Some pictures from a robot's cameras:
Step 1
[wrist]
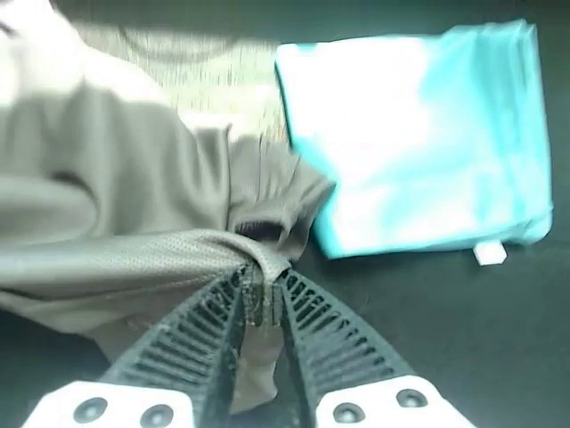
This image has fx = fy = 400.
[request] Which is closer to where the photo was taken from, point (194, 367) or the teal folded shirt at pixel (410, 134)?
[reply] point (194, 367)
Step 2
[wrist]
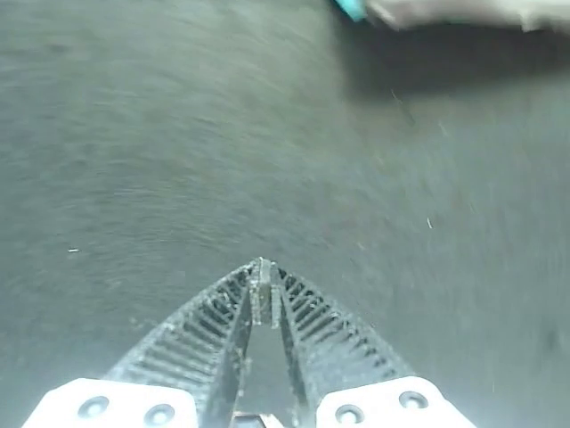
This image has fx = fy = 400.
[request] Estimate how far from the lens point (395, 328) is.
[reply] 21.1 centimetres
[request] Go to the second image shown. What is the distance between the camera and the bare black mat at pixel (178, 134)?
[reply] 19.6 centimetres
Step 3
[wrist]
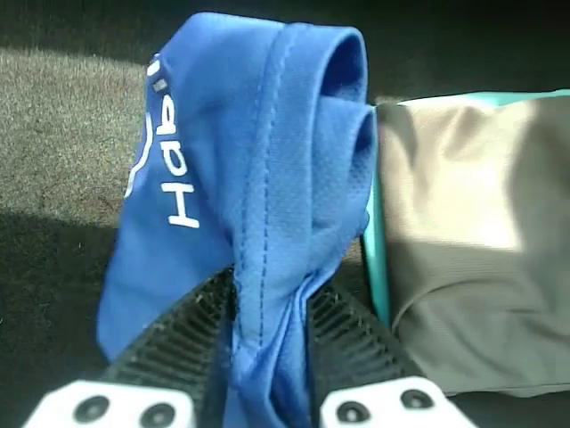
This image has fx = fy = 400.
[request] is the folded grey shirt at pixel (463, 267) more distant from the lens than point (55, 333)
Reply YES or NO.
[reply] NO
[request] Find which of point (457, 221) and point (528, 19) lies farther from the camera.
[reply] point (528, 19)
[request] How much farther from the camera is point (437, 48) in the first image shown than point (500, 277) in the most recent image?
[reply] 7.5 centimetres
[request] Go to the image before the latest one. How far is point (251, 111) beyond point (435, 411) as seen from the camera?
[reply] 12.5 centimetres
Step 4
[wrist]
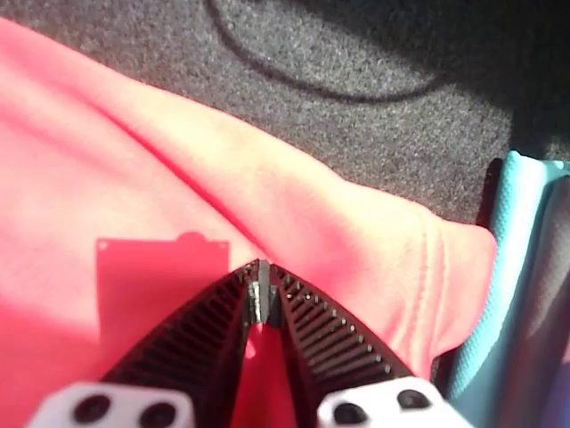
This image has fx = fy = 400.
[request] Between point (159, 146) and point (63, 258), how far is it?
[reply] 4.5 centimetres
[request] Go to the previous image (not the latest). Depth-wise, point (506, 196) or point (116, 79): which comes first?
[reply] point (506, 196)
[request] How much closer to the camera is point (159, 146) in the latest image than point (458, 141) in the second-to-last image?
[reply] 9.1 centimetres
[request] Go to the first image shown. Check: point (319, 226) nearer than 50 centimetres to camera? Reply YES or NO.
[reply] YES
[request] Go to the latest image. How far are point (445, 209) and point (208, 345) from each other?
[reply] 9.1 centimetres
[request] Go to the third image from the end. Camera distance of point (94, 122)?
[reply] 19.2 centimetres
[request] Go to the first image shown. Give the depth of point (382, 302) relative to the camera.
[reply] 26.0 centimetres
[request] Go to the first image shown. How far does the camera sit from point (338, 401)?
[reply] 6.6 centimetres
